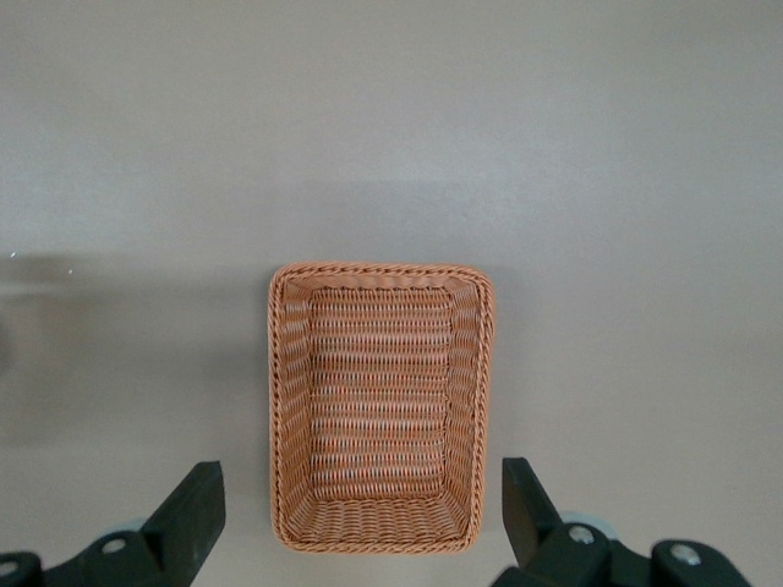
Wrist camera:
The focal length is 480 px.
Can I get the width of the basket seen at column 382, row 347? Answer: Around 24.1 cm.
